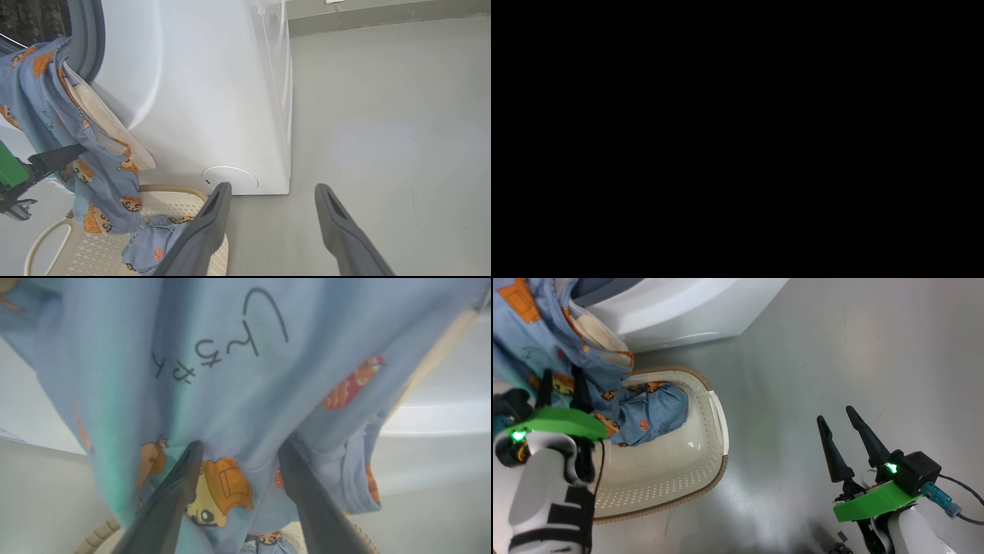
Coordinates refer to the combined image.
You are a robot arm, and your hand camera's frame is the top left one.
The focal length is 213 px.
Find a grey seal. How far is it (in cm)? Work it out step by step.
Location: (87, 38)
Endpoints: (72, 41), (105, 40)
Size in pixels = sqrt((105 - 72)^2 + (41 - 40)^2) = 33 px
Real size: about 3.4 cm
Depth = focal length * real size / size in pixels = 213 * 3.4 / 33 = 21.9 cm
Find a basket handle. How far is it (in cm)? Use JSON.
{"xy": [47, 232], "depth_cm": 31.4}
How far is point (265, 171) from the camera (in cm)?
35.0
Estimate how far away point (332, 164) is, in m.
0.453
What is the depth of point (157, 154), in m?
0.340
